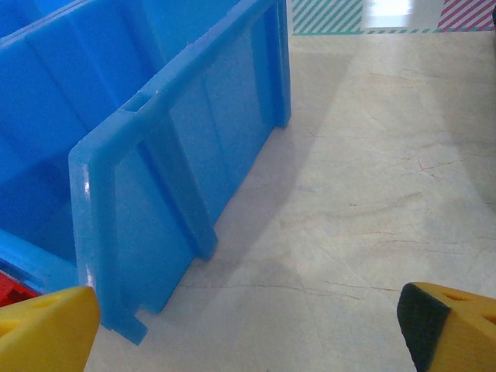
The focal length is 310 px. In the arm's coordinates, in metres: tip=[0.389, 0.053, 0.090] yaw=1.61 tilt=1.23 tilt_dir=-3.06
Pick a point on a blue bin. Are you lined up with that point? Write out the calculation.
Blue bin: at (164, 93)
Spot straight below the gripper: (270, 367)
Offset right in the picture ≈ -0.027 m
Offset up in the picture ≈ 0.070 m
Picture right, in the arm's axes = (cos(yaw), sin(yaw)) = (cos(1.61), sin(1.61)) = (-0.039, 0.999)
Picture up, in the arm's axes = (-sin(yaw), cos(yaw)) = (-0.999, -0.039)
Move = offset right * picture right + offset up * picture up = -0.027 * (-0.039, 0.999) + 0.070 * (-0.999, -0.039) = (-0.069, -0.030) m
Target = tip + move = (0.389, 0.053) + (-0.069, -0.030) = (0.320, 0.023) m
Distance to move = sqrt((-0.069)^2 + (-0.030)^2) = 0.075 m
Lined up (within 0.02 m)? 0.075 >= 0.02, so no
